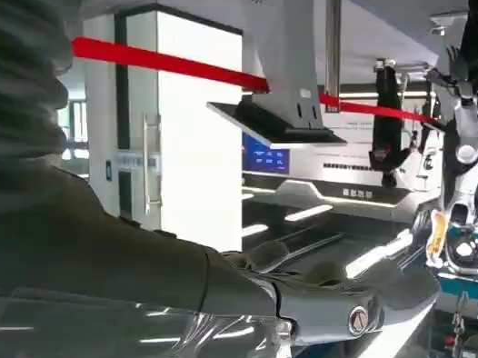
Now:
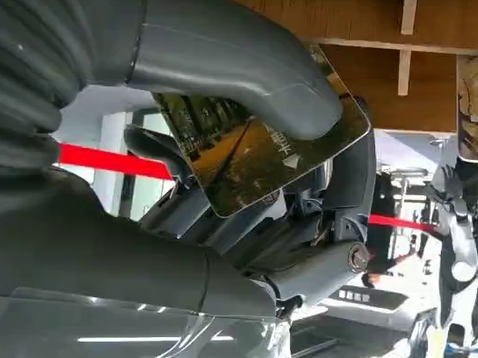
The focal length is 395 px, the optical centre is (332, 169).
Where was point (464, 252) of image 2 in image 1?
[469, 135]
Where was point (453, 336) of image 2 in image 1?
[457, 216]
